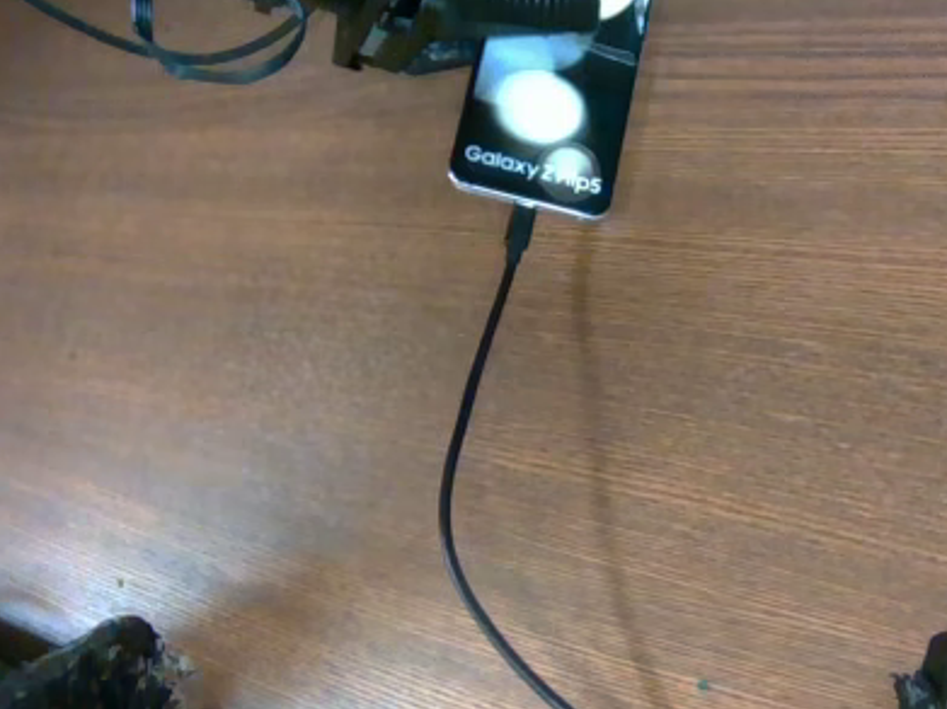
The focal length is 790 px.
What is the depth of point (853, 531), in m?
0.272
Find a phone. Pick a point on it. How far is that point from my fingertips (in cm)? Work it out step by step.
Where the fingertips would meet: pixel (543, 665), depth ≈ 9.5 cm
Phone: pixel (548, 93), depth ≈ 35.0 cm
Forward = object depth − fingertip depth = 35.0 − 9.5 = 25.5 cm
Right of the fingertips ≈ 0.2 cm
Down from the fingertips ≈ -16.2 cm
Total distance = √(forward² + right² + down²) = √(25.5² + 0.2² + (-16.2)²) = 30.2 cm
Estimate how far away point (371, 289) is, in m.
0.389
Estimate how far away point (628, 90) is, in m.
0.352
